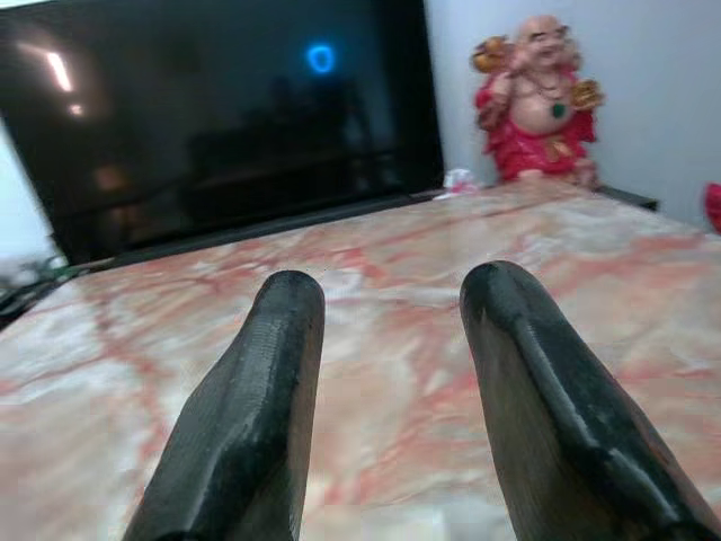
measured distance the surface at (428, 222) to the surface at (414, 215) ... 2 inches
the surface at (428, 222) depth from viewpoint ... 28 inches
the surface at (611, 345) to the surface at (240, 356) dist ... 14 inches
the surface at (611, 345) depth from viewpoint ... 13 inches
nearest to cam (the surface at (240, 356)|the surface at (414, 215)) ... the surface at (240, 356)
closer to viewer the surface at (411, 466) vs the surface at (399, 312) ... the surface at (411, 466)
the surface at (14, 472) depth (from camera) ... 13 inches
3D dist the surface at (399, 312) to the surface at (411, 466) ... 8 inches
